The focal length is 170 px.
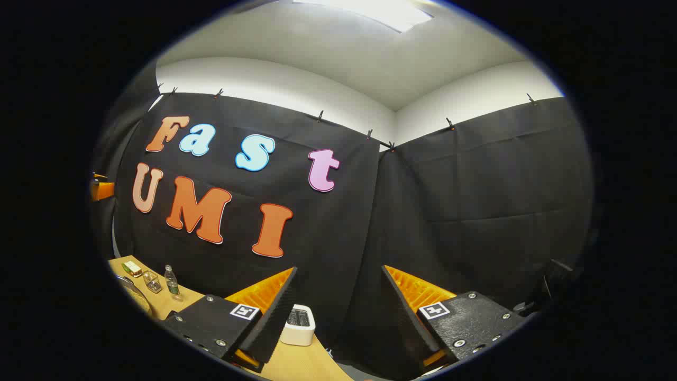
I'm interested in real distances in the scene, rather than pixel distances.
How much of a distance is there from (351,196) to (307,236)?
35.7 cm

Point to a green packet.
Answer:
[132,269]

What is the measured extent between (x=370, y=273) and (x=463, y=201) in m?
0.65

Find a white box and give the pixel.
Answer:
(298, 325)

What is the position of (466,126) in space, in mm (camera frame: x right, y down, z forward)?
(660, -402, 624)

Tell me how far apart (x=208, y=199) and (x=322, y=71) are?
1.96m

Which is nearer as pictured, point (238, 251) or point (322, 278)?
point (238, 251)

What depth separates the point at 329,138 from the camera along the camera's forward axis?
94.6 cm

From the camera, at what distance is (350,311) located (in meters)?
0.80

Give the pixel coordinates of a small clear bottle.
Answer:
(171, 280)

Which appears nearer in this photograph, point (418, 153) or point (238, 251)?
point (238, 251)

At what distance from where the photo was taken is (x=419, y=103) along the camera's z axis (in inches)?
60.76

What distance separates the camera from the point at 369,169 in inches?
40.74

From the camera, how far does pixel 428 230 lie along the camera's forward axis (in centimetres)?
68.3

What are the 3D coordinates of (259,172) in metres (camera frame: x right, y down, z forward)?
(-0.392, -0.121, 0.756)

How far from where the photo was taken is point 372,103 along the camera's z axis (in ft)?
6.00

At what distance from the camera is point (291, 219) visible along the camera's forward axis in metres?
0.80

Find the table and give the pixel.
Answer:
[296,365]

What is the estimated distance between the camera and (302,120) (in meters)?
0.89

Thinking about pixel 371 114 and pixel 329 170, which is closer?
pixel 329 170

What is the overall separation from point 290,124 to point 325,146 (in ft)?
0.82
